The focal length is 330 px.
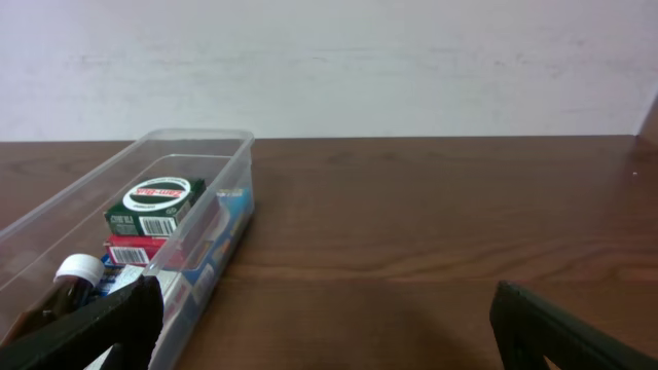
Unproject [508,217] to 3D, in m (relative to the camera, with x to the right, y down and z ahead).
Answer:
(0.219, 0.040, 0.398)

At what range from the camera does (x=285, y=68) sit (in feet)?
1.811

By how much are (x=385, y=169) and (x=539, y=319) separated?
1.447ft

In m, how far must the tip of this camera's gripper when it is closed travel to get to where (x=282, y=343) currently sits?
0.199

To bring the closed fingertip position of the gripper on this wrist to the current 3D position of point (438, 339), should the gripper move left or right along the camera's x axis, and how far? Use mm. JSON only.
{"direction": "right", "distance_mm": 90}

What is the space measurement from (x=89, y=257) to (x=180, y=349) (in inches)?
4.15

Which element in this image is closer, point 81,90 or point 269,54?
point 269,54

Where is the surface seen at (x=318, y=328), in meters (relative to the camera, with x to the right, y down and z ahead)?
(-0.006, 0.121, 0.277)

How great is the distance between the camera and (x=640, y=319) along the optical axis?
0.909 feet

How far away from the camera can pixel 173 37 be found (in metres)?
0.530

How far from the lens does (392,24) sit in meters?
0.515

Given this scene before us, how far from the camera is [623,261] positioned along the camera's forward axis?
33.3 centimetres

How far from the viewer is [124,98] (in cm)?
58.4

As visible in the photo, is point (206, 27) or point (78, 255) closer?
point (78, 255)

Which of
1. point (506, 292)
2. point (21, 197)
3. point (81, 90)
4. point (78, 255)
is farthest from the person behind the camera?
point (81, 90)

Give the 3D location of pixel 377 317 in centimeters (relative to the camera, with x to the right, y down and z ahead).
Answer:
(4.4, 11.4, 28.5)

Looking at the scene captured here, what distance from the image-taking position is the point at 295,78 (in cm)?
56.0

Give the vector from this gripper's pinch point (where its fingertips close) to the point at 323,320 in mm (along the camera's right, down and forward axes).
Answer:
(-2, 82, 189)

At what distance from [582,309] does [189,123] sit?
611mm

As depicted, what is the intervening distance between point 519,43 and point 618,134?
0.893 ft

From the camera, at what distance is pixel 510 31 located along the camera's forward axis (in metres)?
0.520

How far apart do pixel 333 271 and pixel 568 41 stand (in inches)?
20.85

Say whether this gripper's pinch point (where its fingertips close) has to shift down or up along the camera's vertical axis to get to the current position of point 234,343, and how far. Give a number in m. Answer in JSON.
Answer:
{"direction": "down", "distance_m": 0.094}

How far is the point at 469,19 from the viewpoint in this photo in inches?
20.11

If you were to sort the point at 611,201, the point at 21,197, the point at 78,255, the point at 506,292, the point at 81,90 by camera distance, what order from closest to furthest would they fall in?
the point at 506,292
the point at 78,255
the point at 611,201
the point at 21,197
the point at 81,90

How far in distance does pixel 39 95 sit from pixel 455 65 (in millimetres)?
724
